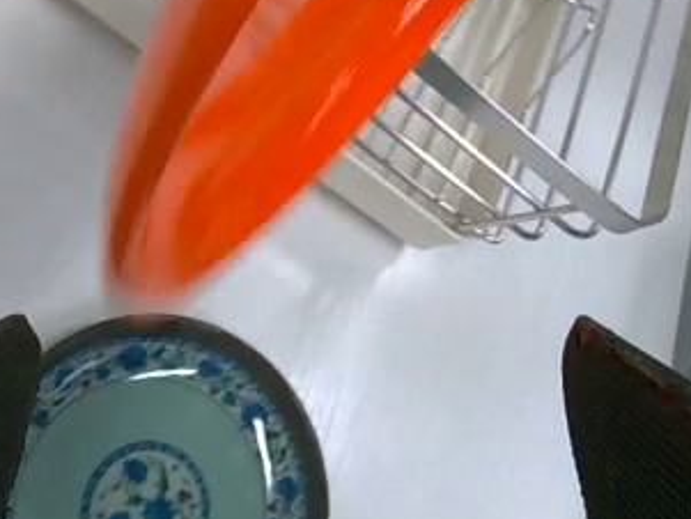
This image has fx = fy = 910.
- does point (x=396, y=471) sit closer to the lens than point (x=538, y=285) does
Yes or no?
- Yes
- Check whether the distance from the camera to point (x=455, y=412) exceeds 86 cm. Yes or no?
- No
- Measured from the camera, is the blue-grey plate seen at (x=148, y=510) farther than point (x=598, y=120)? Yes or no?
- No
